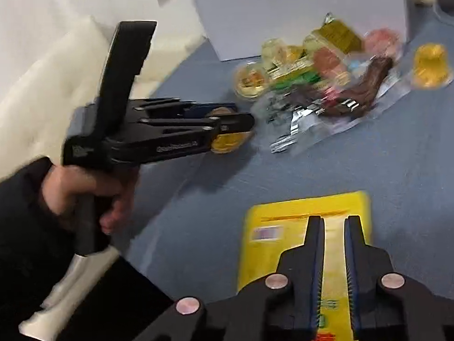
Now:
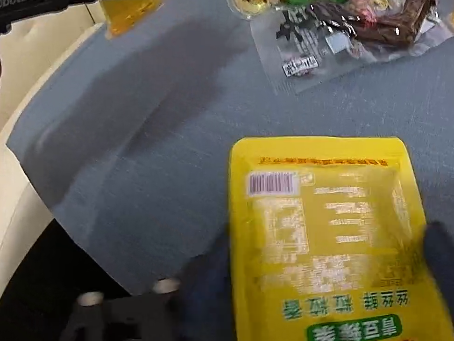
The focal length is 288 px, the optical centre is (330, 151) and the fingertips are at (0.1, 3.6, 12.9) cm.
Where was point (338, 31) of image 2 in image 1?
[307, 113]
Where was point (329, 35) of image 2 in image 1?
[300, 117]
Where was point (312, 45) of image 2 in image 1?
[290, 125]
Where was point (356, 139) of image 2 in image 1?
[321, 198]
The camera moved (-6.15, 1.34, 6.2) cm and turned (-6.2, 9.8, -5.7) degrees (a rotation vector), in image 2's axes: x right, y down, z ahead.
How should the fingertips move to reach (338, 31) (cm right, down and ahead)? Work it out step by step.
In image 1: (307, 113)
Lens distortion: small
Without the rotation = (307, 113) rotated by (6.2, -9.8, 5.7) degrees = (261, 74)
Parallax in x = 261 - 338 = -77 px
Pixels from centre = 261 - 330 = -69 px
Depth = (focal length * move right - pixels from centre * move ahead) / parallax = (288 * (-6.15) - (-69) * 6.2) / (-77) = (-1771.2 - (-427.8)) / (-77) = -1343.4 / (-77) = 17.4 cm
Right of the camera ~ 0.5 cm
Down from the camera ~ -7.7 cm
Offset = (right, down, depth) - fingertips = (0.5, -7.7, 17.4) - (0.1, 3.6, 12.9) = (0.4, -11.3, 4.5) cm
Would the fingertips close on that exact spot? no
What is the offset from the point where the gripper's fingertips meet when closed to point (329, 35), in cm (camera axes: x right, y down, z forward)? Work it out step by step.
In image 1: (300, 117)
Lens distortion: small
Without the rotation = (300, 117) rotated by (6.2, -9.8, 5.7) degrees = (253, 78)
Parallax in x = 253 - 329 = -76 px
Pixels from centre = 253 - 330 = -77 px
Depth = (focal length * move right - pixels from centre * move ahead) / parallax = (288 * (-6.15) - (-77) * 6.2) / (-76) = (-1771.2 - (-477.4)) / (-76) = -1293.8 / (-76) = 17.0 cm
Right of the camera ~ -0.1 cm
Down from the camera ~ -7.3 cm
Offset = (right, down, depth) - fingertips = (-0.1, -7.3, 17.0) - (0.1, 3.6, 12.9) = (-0.2, -10.9, 4.1) cm
Would the fingertips close on that exact spot? no
